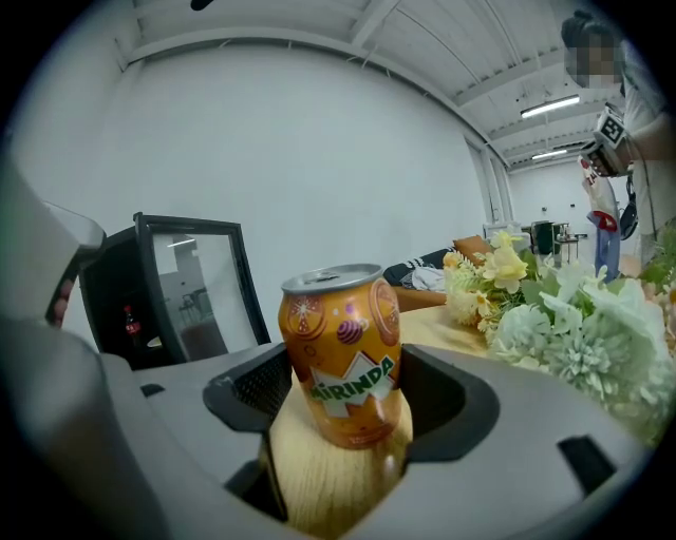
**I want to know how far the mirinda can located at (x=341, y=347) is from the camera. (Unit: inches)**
2.9 in

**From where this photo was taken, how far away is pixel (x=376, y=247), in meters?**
1.010 m

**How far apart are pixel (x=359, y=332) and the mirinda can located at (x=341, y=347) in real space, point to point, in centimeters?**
1.2 cm

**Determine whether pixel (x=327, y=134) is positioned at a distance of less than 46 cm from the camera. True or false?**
false

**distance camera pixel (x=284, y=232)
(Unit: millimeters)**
764 mm

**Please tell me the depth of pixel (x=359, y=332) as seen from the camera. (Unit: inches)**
2.9 in

